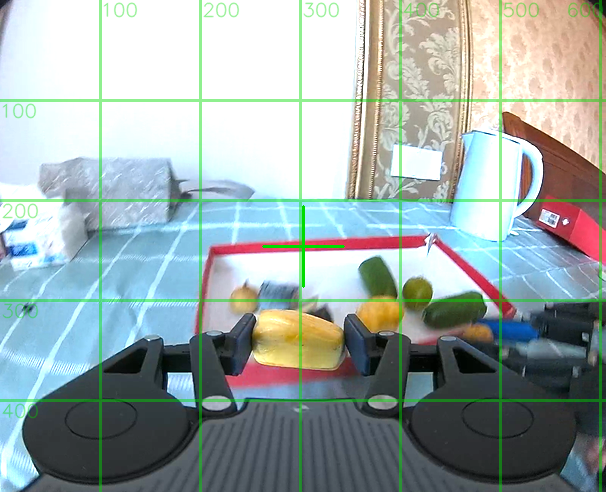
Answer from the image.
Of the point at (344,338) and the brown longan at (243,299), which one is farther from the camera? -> The brown longan at (243,299) lies farther out.
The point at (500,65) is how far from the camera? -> I'd say 68.3 cm.
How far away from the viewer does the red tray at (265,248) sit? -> It's roughly 35.0 cm from the lens.
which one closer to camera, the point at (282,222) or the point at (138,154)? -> It looks like the point at (282,222) is nearer.
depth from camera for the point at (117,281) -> The camera is 30.2 cm from the point at (117,281).
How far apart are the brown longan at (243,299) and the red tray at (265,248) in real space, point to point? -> They're about 10.4 cm apart.
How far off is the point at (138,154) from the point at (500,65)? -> approx 127.7 cm
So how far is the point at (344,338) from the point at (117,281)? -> Roughly 30.4 cm.
